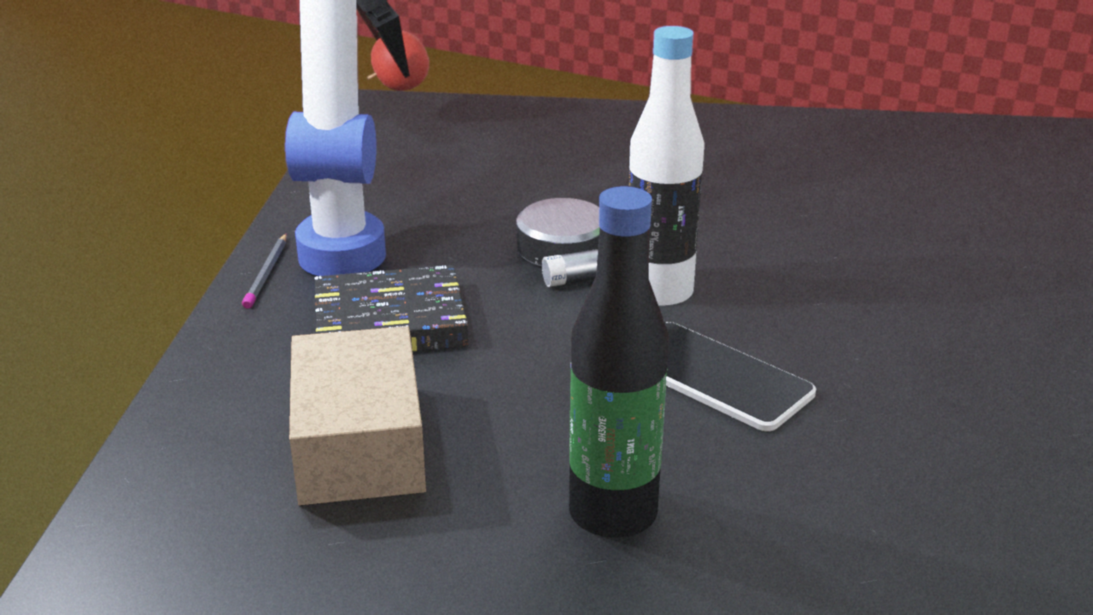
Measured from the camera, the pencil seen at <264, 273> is 1.080 metres away.
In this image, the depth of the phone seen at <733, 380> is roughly 0.939 metres.
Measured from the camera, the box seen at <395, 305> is 1.009 metres away.
